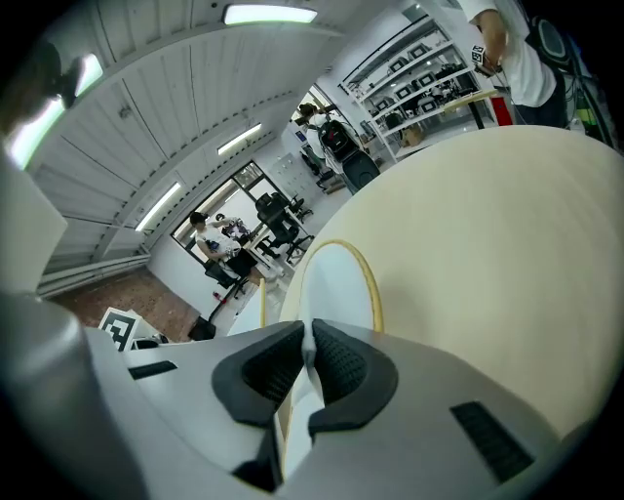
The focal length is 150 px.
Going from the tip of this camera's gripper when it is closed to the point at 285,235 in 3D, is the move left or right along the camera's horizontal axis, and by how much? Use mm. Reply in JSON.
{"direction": "left", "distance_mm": 370}

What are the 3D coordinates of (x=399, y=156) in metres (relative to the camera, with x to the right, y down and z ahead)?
(1.833, -1.818, 2.433)

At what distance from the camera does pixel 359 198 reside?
0.596 metres

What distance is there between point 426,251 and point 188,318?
475.9cm

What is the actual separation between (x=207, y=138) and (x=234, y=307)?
12.107 feet

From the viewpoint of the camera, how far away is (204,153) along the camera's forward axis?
8.618ft

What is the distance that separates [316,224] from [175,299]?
4.386 m

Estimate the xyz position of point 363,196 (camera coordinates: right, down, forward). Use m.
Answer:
(0.229, -0.210, 0.580)

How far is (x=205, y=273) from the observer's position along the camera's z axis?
10.497 ft

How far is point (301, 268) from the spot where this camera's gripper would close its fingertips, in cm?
40.3

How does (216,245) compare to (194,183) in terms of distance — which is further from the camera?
(194,183)

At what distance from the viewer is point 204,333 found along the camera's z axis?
267.6cm

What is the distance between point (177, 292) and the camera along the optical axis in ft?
11.266

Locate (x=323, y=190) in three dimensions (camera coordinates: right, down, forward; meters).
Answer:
(0.537, -2.037, 5.167)

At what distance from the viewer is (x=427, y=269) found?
0.659 feet

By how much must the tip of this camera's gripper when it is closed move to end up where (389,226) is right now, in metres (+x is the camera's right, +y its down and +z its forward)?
(0.213, -0.106, 0.239)

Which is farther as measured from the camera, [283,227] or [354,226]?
[283,227]

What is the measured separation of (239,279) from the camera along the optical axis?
3.633 m

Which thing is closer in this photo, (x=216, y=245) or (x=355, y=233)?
(x=355, y=233)

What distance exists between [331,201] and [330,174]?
198.5 cm

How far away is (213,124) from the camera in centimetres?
204.9

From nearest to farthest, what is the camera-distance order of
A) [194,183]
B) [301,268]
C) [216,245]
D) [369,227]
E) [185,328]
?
1. [369,227]
2. [301,268]
3. [216,245]
4. [185,328]
5. [194,183]

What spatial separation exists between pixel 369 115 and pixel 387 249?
3.266 meters

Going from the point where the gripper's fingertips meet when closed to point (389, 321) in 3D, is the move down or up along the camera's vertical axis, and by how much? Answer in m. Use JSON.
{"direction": "down", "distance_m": 0.059}

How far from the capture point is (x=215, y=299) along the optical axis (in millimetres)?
3892

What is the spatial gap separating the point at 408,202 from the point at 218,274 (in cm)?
393.1

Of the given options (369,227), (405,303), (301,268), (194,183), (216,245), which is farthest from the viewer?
(194,183)
